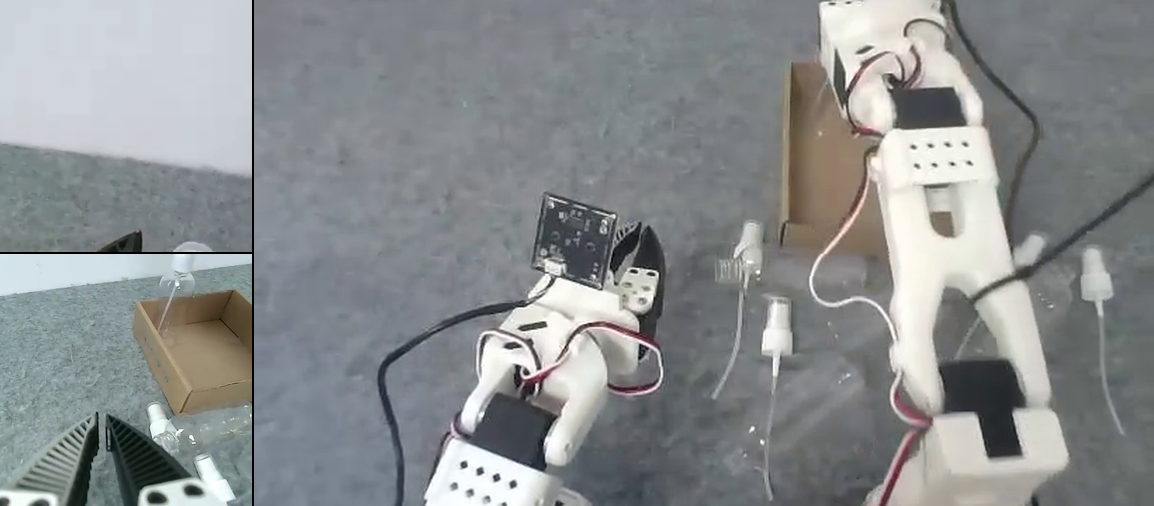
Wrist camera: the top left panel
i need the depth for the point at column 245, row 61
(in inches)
14.5 inches.
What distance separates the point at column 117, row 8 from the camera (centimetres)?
35.2 centimetres, roughly.
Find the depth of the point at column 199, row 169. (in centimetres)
Close to 46.6 centimetres.
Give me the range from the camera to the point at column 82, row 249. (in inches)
14.9 inches from the camera.
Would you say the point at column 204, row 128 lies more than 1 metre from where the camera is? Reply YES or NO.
NO
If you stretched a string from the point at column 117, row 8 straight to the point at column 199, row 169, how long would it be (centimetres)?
~20.1 centimetres
